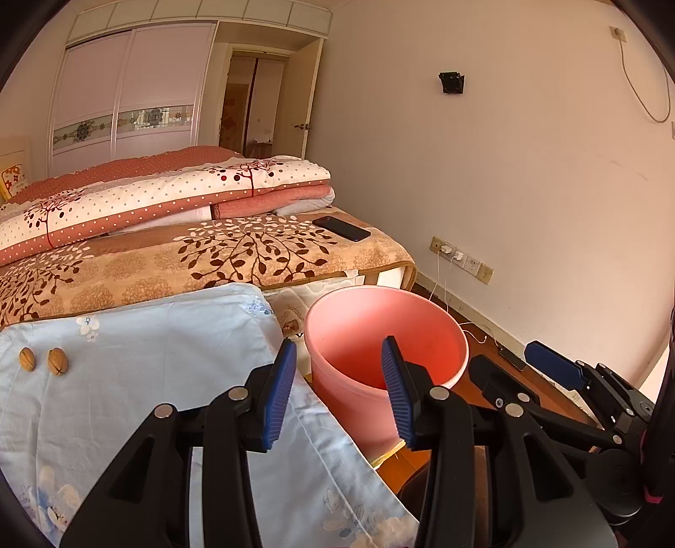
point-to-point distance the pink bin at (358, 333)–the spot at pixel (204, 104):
2.979 meters.
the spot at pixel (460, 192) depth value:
1.250 meters.
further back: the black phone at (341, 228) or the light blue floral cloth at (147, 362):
The black phone.
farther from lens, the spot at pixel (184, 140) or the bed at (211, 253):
The spot at pixel (184, 140).
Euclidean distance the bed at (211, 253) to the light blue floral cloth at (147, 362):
0.282 meters.
